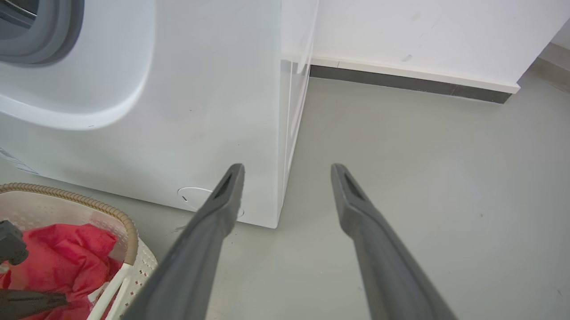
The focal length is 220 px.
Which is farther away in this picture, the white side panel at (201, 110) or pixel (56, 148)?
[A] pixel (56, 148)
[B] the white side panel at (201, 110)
[A] pixel (56, 148)

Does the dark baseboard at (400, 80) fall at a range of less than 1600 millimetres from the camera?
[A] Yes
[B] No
[A] Yes

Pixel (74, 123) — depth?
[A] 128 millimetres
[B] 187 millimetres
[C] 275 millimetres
[C] 275 millimetres

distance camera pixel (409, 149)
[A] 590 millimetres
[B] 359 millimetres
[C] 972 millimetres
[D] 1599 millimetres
[A] 590 millimetres

